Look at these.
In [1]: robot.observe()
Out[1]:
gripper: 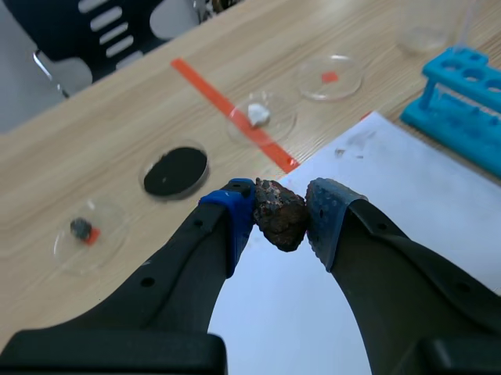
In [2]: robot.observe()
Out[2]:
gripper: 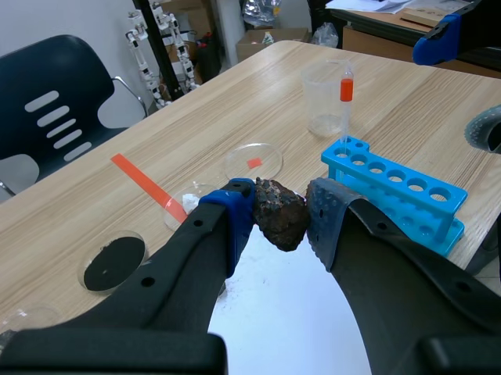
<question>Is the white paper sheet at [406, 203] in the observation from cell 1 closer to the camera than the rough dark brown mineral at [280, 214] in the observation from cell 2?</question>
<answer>No</answer>
